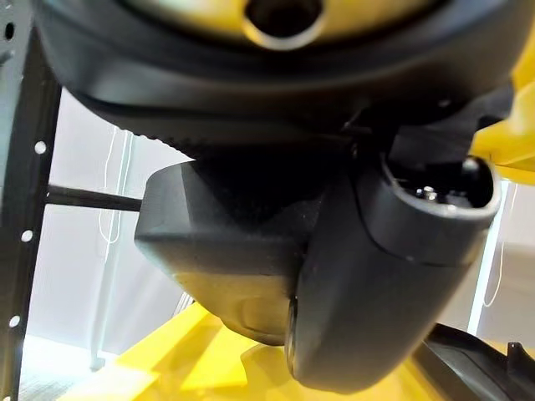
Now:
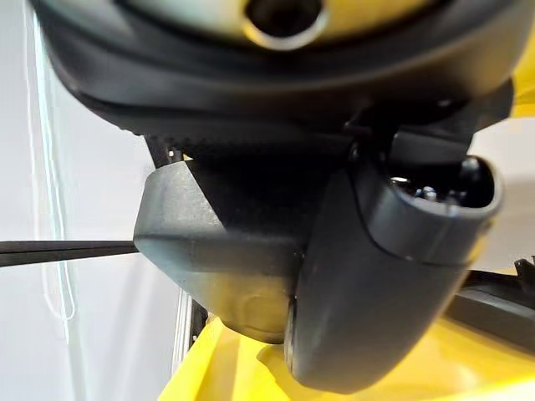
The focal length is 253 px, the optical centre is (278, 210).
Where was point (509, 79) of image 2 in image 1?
on the gripper
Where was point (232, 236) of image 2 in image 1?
moved
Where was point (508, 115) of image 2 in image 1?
on the gripper
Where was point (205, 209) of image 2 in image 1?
moved
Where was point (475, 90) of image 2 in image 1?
on the gripper
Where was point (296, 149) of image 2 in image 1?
on the gripper
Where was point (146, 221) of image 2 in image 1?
on the gripper
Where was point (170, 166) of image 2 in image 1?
on the gripper
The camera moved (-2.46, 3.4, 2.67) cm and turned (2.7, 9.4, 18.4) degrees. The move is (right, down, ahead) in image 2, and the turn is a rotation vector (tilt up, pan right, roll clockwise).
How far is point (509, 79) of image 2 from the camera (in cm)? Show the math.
Same point in image 1: it moves with the camera, so can't triangulate
Estimated depth ≈ 5.3 cm
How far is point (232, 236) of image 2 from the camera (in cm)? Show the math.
Same point in image 1: it moved, so can't triangulate
Estimated depth ≈ 7.7 cm
